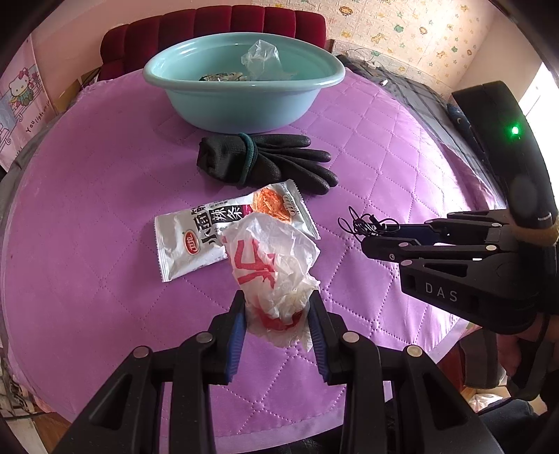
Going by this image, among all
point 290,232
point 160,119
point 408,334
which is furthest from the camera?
point 160,119

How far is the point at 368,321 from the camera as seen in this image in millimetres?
182

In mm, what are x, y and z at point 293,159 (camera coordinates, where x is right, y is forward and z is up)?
(18, 211, 85)

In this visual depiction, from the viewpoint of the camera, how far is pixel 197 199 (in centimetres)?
20.9

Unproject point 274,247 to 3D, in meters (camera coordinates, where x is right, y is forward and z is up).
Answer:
(-0.001, 0.103, -0.003)

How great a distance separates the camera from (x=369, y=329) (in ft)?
0.59

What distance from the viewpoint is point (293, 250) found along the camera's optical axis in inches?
4.12

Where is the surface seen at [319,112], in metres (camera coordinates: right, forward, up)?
(0.070, 0.297, 0.209)

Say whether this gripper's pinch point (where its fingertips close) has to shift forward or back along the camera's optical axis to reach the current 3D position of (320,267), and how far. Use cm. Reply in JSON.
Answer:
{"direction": "forward", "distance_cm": 6.6}

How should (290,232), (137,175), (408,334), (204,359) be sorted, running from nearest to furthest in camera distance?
1. (204,359)
2. (290,232)
3. (408,334)
4. (137,175)

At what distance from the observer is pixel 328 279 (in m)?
0.19

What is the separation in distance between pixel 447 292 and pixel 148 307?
21.4 centimetres

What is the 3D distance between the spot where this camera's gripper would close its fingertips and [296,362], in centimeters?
7.7

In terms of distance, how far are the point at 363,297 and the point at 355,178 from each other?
5.63 inches

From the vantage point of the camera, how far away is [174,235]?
0.563ft

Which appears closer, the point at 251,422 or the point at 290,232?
the point at 290,232

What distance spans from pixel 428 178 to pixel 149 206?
38.7 cm

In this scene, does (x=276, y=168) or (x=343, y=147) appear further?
(x=343, y=147)

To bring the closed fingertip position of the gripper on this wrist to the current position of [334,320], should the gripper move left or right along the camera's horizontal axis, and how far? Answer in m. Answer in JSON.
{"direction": "right", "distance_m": 0.026}

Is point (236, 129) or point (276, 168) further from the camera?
point (236, 129)

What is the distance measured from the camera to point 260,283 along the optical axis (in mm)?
97

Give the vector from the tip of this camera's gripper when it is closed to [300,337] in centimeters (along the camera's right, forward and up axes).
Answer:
(1.4, -1.9, -1.9)

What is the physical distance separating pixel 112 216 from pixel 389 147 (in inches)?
15.33

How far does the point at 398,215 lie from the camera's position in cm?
22.9

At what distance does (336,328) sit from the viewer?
0.273ft

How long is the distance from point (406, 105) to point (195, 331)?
1.36 meters

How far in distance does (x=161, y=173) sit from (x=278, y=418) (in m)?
0.28
